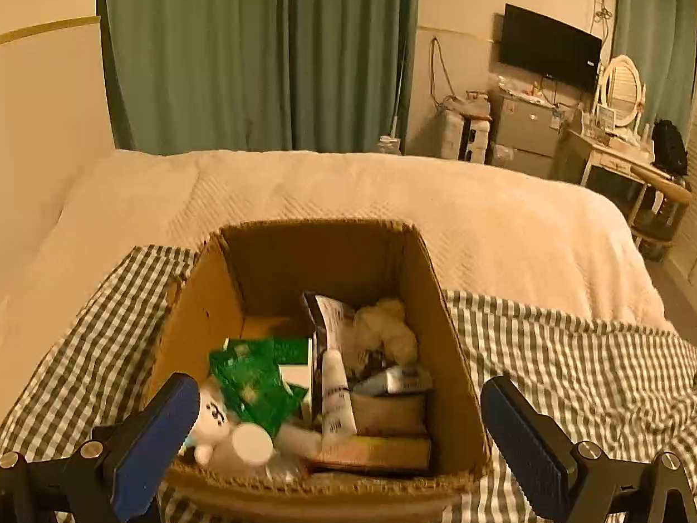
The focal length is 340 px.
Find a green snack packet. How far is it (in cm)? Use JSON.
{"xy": [255, 391], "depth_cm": 24.2}
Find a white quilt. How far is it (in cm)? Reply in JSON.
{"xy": [530, 241], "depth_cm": 51.8}
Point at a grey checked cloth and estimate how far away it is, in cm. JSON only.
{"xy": [623, 386], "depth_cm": 33.7}
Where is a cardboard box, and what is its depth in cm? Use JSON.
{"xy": [251, 273], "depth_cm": 38.8}
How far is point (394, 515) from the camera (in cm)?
18.2
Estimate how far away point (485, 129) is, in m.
1.62
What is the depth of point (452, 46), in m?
1.70
